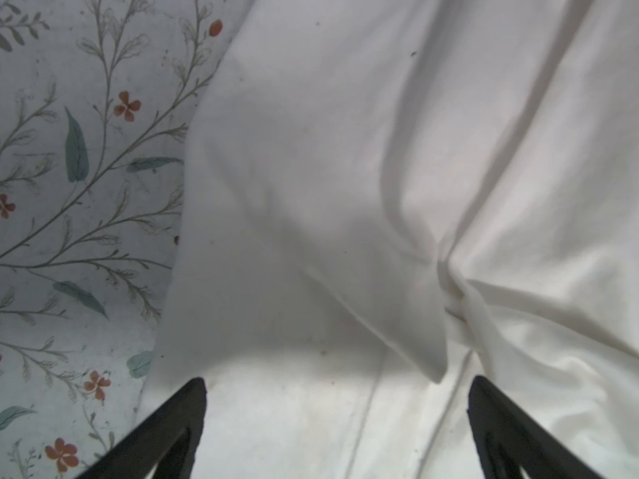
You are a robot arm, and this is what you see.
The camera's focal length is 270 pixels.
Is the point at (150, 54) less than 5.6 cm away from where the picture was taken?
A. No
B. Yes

A.

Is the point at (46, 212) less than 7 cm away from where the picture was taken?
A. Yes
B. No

B.

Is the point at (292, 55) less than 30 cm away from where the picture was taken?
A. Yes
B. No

A.

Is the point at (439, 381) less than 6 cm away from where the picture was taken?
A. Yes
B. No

B.

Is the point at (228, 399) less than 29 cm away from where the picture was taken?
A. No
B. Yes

B.

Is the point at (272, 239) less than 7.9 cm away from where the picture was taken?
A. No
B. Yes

A.

